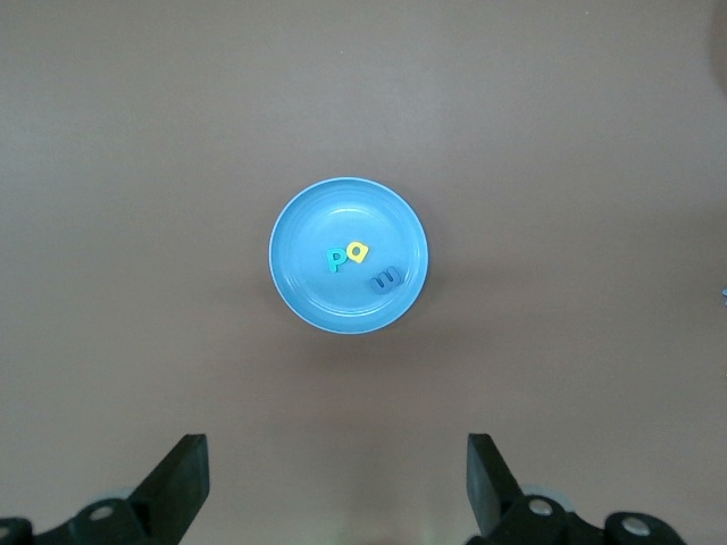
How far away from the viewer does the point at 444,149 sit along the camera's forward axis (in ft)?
1.77

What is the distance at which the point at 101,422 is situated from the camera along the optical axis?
63.3cm

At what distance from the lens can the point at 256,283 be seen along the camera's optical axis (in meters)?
0.58

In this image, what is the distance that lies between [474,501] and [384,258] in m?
0.43

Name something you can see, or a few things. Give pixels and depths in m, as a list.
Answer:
- blue plate (328, 301): 0.576 m

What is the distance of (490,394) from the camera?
0.60 meters

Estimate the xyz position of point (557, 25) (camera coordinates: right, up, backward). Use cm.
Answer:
(22.1, 29.3, -50.7)

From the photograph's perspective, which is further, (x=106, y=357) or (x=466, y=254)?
(x=106, y=357)

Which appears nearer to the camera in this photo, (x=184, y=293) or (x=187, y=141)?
(x=187, y=141)

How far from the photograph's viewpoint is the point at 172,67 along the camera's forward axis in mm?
530

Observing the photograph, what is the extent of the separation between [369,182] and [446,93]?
14.2 cm

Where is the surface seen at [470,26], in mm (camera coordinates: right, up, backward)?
(121, 293, -510)

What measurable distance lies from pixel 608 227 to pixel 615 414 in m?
0.26

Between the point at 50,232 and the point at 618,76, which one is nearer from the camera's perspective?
the point at 618,76

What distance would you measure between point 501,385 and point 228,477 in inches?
16.44

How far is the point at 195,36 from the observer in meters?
0.52

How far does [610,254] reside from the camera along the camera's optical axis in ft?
1.84

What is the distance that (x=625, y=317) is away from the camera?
1.892 ft
